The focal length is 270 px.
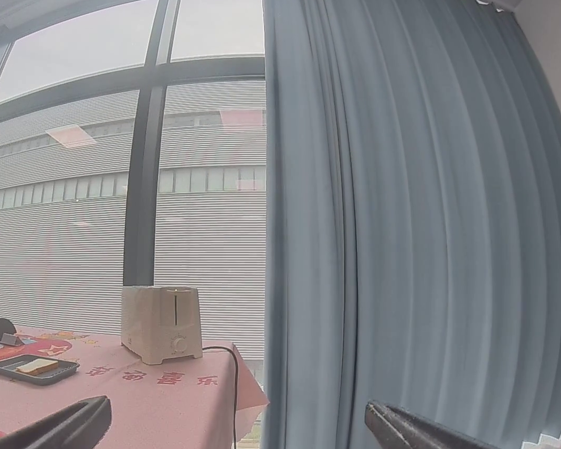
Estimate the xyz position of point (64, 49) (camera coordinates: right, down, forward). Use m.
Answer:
(-1.335, -1.222, 1.327)

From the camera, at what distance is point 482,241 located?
1039 millimetres

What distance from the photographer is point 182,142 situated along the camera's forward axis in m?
1.21

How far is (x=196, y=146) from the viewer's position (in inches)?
47.53

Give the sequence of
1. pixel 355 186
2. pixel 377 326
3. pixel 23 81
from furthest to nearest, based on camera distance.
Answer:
pixel 23 81
pixel 355 186
pixel 377 326

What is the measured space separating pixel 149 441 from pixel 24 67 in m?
2.38

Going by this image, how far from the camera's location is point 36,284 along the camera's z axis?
103.9cm

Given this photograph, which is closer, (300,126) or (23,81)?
(300,126)

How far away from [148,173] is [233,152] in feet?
1.27

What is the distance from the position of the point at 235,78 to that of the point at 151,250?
3.030 ft

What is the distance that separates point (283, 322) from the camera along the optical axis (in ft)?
3.00

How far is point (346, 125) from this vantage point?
106.8cm

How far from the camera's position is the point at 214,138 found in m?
1.22

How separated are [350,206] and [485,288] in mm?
680

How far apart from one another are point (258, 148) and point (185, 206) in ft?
1.35

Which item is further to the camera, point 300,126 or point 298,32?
point 298,32

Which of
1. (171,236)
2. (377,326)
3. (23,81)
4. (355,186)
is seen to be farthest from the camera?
(23,81)

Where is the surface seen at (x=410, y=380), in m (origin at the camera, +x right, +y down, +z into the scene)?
(0.521, 0.578, 0.916)

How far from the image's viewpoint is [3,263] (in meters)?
1.04

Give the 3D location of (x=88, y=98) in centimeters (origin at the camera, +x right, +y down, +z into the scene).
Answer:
(-101.9, -73.9, 124.8)

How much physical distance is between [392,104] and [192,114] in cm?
89.1

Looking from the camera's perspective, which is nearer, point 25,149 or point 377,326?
point 377,326

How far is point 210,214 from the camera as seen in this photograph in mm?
1146
